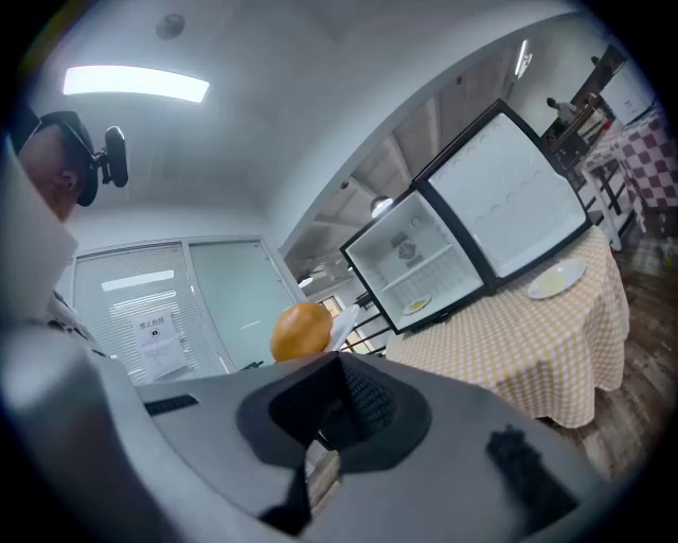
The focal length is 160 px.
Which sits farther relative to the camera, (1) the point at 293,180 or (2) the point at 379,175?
(2) the point at 379,175

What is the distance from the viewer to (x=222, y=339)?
1078mm

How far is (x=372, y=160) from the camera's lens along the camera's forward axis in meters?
3.158

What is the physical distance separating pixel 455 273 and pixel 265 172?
2643 mm

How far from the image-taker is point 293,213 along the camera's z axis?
1884mm

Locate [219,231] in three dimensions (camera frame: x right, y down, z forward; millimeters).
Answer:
(-1416, -464, 1595)

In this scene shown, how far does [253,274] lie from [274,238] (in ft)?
2.293

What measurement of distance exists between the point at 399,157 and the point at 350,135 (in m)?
2.773

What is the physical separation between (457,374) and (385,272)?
600mm

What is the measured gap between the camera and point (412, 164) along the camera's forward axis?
3682 mm

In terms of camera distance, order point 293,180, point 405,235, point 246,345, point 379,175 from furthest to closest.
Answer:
1. point 379,175
2. point 293,180
3. point 246,345
4. point 405,235

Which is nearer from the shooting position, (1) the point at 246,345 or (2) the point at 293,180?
(1) the point at 246,345

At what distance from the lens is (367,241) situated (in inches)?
28.22

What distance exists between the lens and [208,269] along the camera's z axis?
1298 millimetres

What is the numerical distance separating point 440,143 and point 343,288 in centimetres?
446.7

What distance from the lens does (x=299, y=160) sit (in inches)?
68.32

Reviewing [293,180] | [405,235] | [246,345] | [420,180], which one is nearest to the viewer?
[420,180]

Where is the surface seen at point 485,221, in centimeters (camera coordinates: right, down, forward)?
(41.5, -14.4, 35.5)

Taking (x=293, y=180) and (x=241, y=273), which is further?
(x=293, y=180)

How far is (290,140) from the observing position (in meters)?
1.744

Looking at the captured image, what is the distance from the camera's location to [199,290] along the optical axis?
1.137m

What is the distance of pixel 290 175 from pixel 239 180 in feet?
3.666

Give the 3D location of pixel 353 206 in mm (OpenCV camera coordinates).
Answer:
(326, -1665, 3928)
